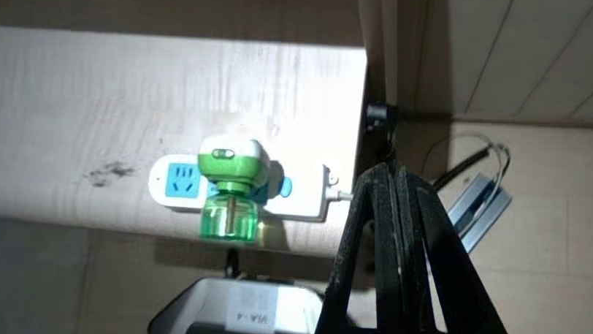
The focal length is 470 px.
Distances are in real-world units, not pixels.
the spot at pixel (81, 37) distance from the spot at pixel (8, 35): 4 inches
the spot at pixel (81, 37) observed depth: 22 inches
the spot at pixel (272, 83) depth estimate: 20 inches
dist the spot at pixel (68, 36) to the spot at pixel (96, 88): 3 inches
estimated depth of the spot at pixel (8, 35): 23 inches
